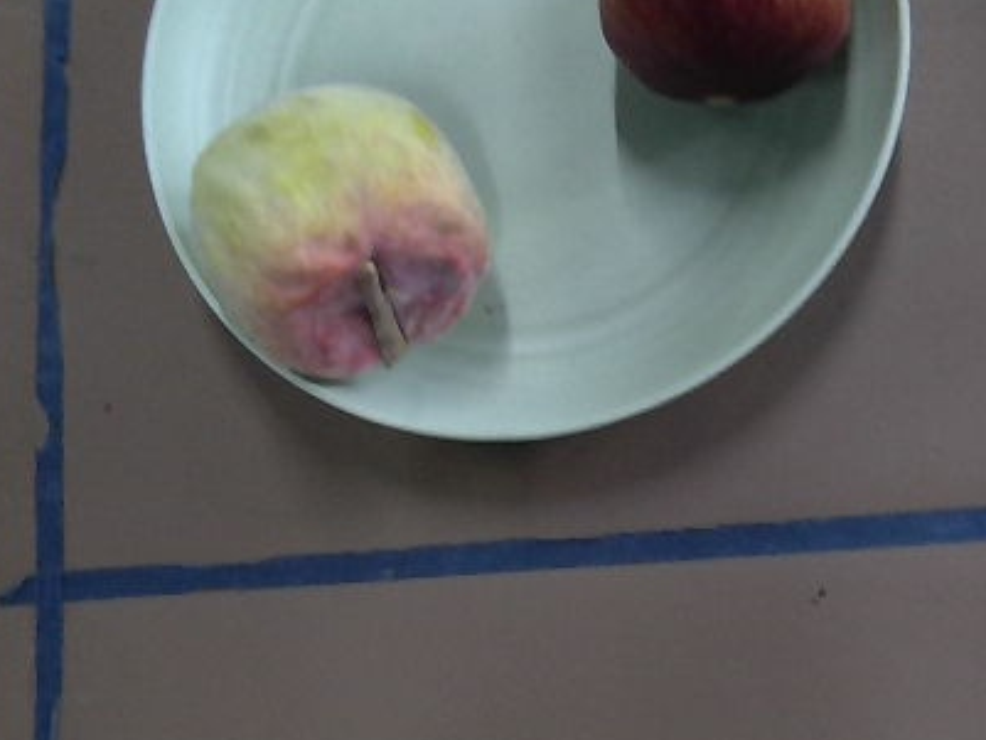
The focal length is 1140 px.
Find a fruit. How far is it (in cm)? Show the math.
Position in the image: (335, 210)
Edges: (274, 102), (400, 354)
Size in pixels = sqrt((400 - 274)**2 + (354 - 102)**2) = 282 px
Real size ~ 7.4 cm
Distance = focal length * real size / size in pixels = 1140 * 7.4 / 282 = 29.9 cm
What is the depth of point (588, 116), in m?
0.351
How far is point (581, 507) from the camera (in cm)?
34.5
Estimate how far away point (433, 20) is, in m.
0.361
